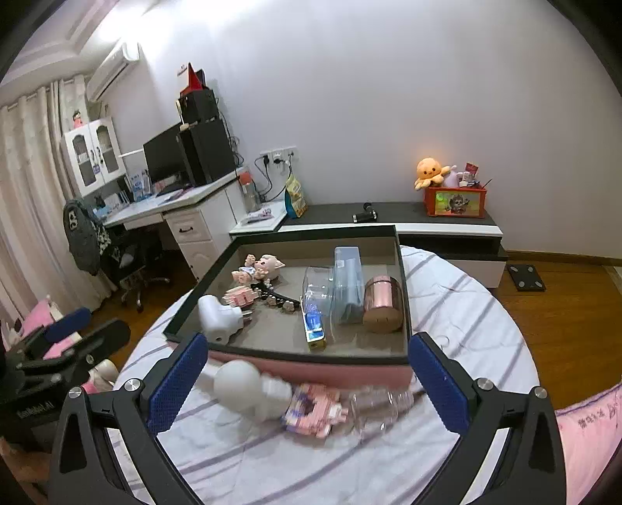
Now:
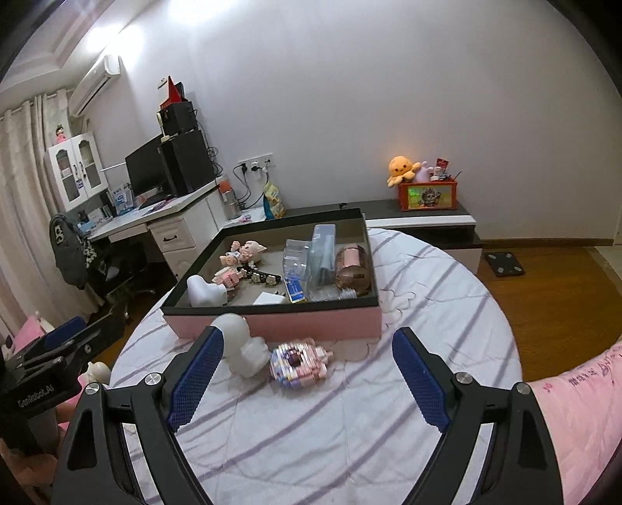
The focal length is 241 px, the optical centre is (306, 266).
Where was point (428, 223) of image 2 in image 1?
[455, 231]
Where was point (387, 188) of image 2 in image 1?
[414, 191]
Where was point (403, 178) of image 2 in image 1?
[431, 181]
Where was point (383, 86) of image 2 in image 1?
[414, 83]
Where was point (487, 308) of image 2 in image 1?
[521, 360]
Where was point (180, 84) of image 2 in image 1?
[200, 72]
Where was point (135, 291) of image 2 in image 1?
[149, 279]
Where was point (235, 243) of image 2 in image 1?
[250, 257]
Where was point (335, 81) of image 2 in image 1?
[364, 75]
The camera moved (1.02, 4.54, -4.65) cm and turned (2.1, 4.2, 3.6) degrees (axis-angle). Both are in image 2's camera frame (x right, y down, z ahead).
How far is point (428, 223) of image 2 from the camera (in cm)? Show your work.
In image 1: (455, 231)
Lens distortion: too large to triangulate
Depth ≈ 105.0 cm
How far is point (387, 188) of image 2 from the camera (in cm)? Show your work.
In image 1: (414, 191)
Lens distortion: too large to triangulate
Depth ≈ 134.3 cm
